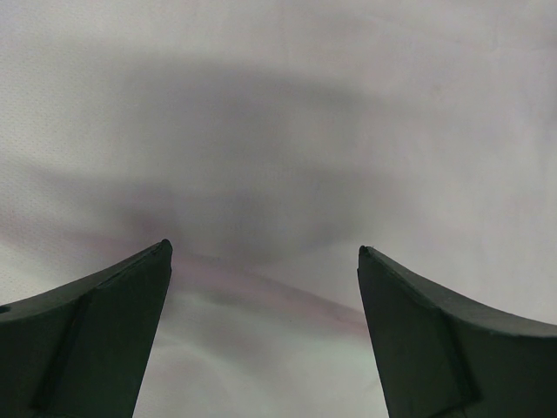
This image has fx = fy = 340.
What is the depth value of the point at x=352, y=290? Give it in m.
0.209 metres
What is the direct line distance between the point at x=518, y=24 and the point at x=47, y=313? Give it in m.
0.265 metres
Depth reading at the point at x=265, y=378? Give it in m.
0.205 metres
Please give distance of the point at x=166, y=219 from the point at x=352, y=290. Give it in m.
0.119 metres
